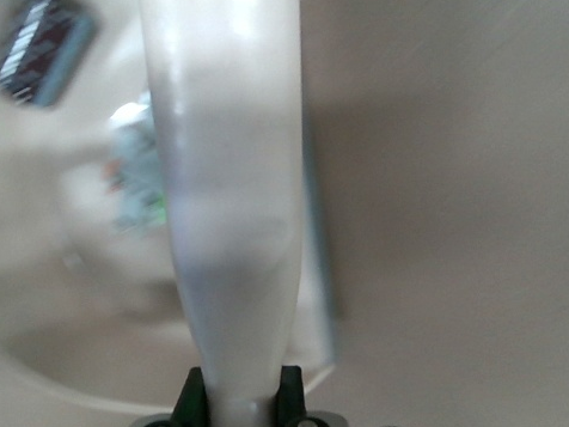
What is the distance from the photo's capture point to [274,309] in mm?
129

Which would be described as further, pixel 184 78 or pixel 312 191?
pixel 312 191

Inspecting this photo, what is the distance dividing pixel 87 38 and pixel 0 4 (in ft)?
0.140

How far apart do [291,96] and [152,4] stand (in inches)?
1.61

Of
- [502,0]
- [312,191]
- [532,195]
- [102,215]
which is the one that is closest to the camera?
[502,0]

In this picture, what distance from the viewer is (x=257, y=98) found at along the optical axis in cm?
11.6

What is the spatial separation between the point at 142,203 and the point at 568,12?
0.675 feet

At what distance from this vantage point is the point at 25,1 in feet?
0.724

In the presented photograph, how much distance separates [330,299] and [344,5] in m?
0.138

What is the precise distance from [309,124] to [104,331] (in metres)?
0.170

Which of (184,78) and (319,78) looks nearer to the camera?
(184,78)

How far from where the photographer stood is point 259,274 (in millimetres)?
125

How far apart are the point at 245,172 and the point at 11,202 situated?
7.91 inches

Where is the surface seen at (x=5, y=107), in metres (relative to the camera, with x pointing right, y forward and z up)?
(-0.150, 0.245, 0.057)

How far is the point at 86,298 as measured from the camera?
272mm

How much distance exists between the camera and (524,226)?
19.8cm

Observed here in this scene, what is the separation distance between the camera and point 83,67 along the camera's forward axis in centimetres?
23.4

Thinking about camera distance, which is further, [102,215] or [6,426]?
[6,426]

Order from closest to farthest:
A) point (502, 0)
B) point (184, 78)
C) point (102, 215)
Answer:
point (184, 78) < point (502, 0) < point (102, 215)

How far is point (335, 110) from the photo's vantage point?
0.672 ft

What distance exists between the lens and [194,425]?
12.4 cm

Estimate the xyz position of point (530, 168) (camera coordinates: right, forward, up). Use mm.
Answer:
(100, 190, 18)

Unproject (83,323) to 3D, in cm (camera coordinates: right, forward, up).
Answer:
(-11.9, 26.7, -6.5)
